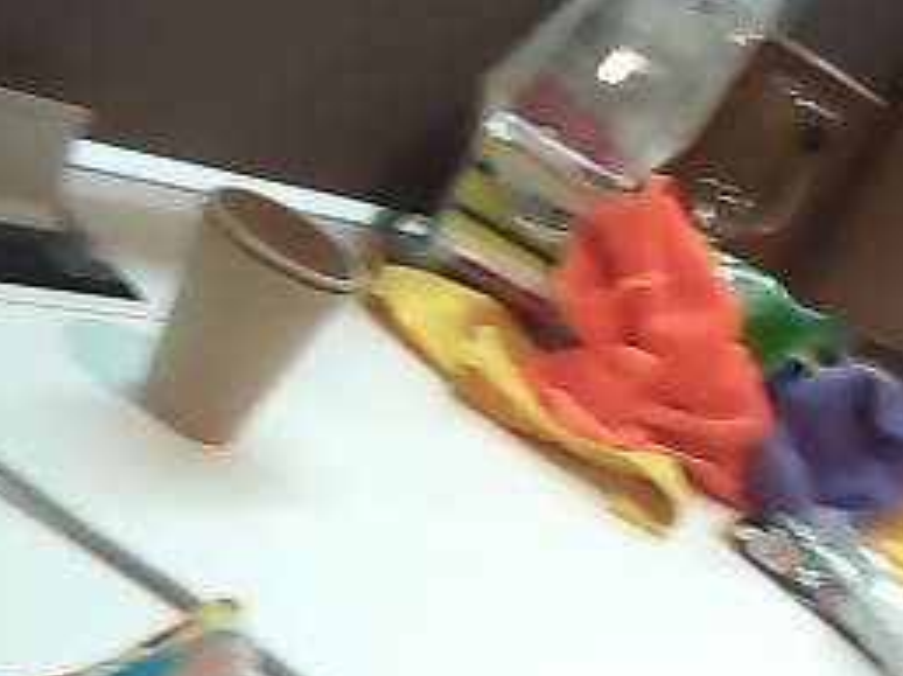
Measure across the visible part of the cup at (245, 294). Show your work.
Real size ≈ 11.1 cm
Endpoints: (158, 411), (303, 218)
Size in the image = sqrt((303 - 158)^2 + (411 - 218)^2) = 241 px
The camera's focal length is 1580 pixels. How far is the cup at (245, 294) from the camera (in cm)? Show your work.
Distance = focal length * real size / size in the image = 1580 * 11.1 / 241 = 72.8 cm
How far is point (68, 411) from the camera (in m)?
0.69
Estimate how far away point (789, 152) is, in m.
1.12
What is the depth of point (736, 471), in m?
1.03
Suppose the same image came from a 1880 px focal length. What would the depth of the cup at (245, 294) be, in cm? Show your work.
Distance = focal length * real size / size in the image = 1880 * 11.1 / 241 = 86.6 cm
